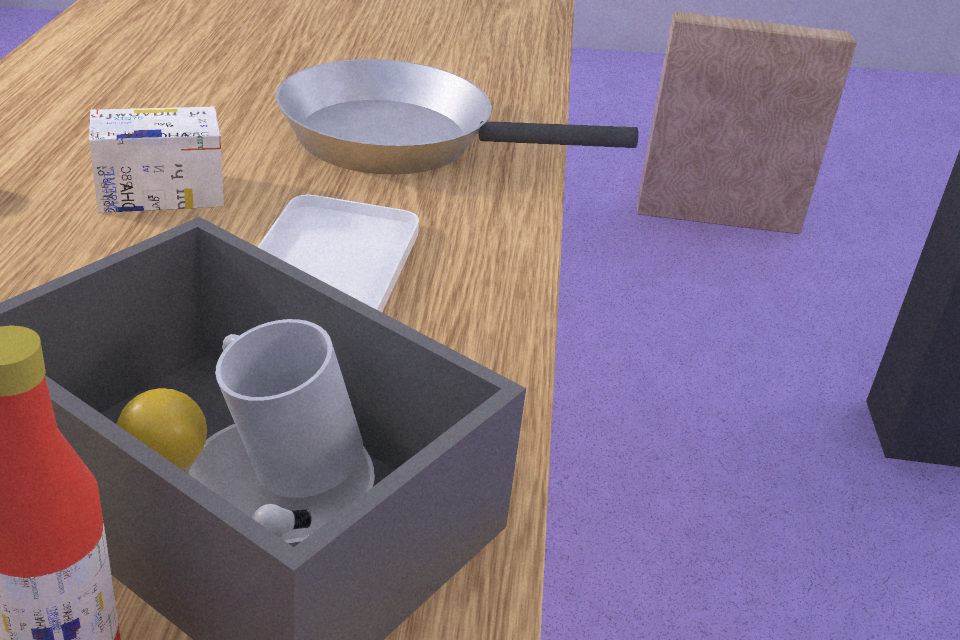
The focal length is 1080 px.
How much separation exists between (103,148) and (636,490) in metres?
1.130

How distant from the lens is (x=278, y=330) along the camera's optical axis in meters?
0.701

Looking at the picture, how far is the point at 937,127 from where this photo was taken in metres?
3.308

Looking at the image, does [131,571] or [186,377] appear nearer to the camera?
[131,571]

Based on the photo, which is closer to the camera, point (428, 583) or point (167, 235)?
point (428, 583)

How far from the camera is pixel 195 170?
1032 mm

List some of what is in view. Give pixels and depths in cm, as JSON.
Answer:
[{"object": "pan", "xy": [408, 117], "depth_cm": 126.8}, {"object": "mug", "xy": [296, 422], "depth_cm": 65.9}]

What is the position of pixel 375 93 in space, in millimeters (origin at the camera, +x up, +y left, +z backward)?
(274, 126, -1301)

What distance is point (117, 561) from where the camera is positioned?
2.150 feet

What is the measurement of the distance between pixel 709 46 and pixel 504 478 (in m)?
1.918

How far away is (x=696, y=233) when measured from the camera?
8.551ft

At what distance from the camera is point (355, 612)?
60.2 cm

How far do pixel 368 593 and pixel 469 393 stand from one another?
0.144 metres

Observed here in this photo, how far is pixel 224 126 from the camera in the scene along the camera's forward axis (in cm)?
121.3

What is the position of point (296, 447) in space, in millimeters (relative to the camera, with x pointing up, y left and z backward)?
(-79, 114, -671)

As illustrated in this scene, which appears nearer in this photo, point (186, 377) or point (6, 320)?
point (6, 320)

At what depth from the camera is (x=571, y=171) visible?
2826 millimetres

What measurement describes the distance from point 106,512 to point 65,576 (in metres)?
0.112
